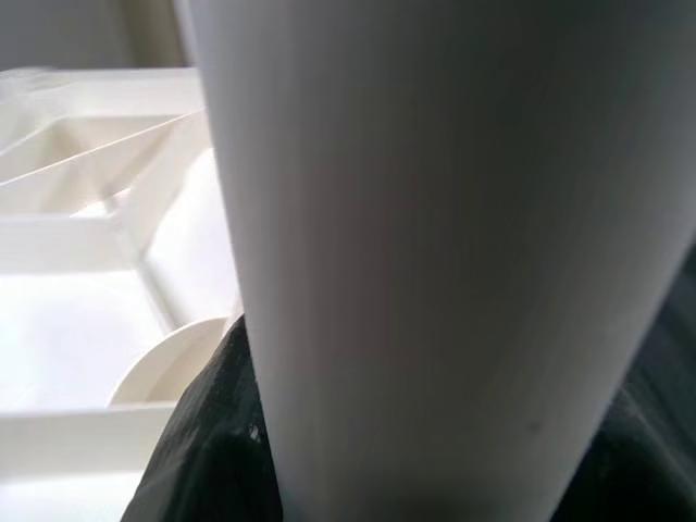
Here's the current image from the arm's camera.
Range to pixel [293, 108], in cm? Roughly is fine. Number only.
5

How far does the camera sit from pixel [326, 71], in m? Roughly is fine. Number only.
0.04

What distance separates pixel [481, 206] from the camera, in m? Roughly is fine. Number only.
0.05

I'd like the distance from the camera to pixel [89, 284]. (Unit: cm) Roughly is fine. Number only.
23

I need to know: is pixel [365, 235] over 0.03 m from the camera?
Yes

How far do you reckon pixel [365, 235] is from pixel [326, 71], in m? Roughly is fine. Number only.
0.02

